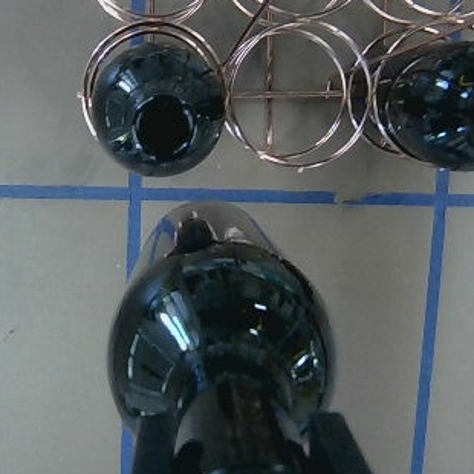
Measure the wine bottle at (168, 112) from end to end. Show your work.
Actual size ≈ 7.1 cm
Edge pixels: (93, 88), (221, 130)
Apparent size = √((221 - 93)² + (130 - 88)²) = 135 px
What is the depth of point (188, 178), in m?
0.538
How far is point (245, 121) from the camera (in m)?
0.532
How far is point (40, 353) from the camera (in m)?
0.552
